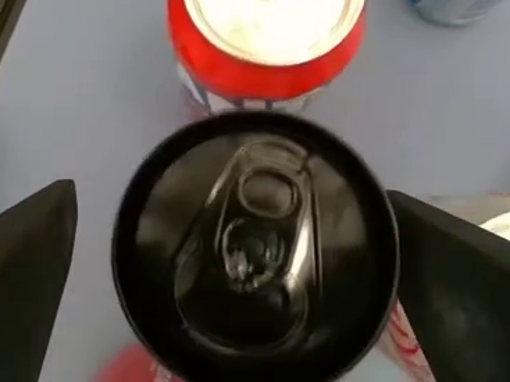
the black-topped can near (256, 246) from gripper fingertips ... 2.3 cm.
